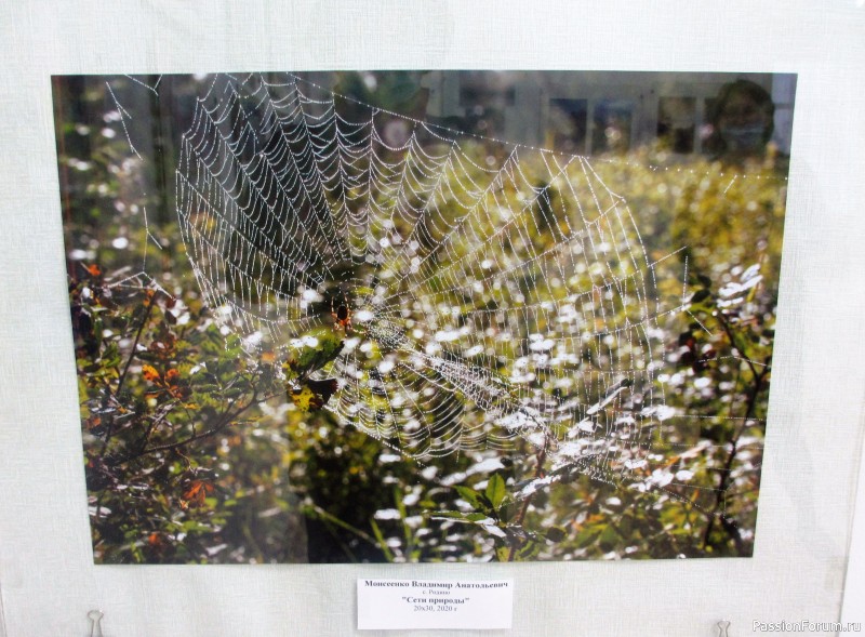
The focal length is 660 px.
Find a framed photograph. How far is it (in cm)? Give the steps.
Position in the image: (421, 314)
Endpoints: (75, 314), (772, 308)
Size in pixels = √((772 - 75)² + (314 - 308)²) = 697 px
Physical size ≈ 30.1 cm
Depth = focal length · physical size / size in pixels = 660 · 30.1 / 697 = 28.5 cm
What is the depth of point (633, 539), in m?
0.300
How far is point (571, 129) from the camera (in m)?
0.274
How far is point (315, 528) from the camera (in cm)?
29.8
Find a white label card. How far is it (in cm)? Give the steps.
Position in the image: (435, 604)
Endpoints: (358, 605), (513, 604)
Size in pixels = √((513 - 358)² + (605 - 604)²) = 155 px
Physical size ≈ 7.1 cm
Depth = focal length · physical size / size in pixels = 660 · 7.1 / 155 = 30.2 cm
